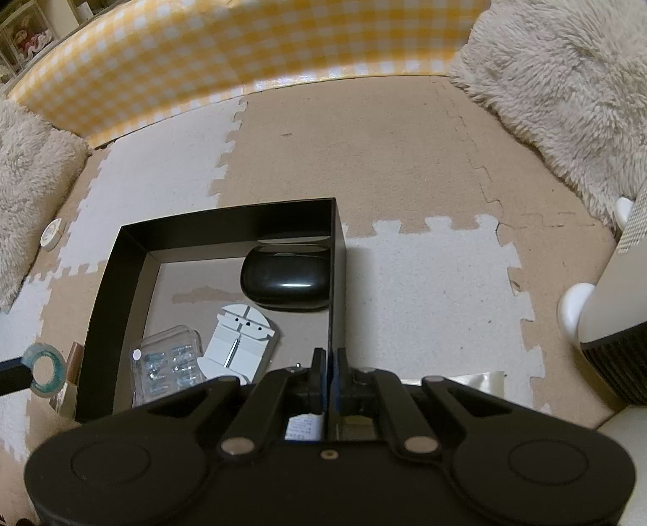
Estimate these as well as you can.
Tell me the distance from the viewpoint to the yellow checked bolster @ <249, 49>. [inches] 14.2in, roughly.
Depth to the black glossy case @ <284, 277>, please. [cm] Around 22.9cm.
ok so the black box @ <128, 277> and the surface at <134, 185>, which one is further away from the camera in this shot The surface at <134, 185> is deeper.
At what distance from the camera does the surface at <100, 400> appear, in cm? The surface at <100, 400> sits about 19.1cm away.
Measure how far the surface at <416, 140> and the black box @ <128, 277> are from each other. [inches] It's about 12.9in.
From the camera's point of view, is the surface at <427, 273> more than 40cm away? Nope
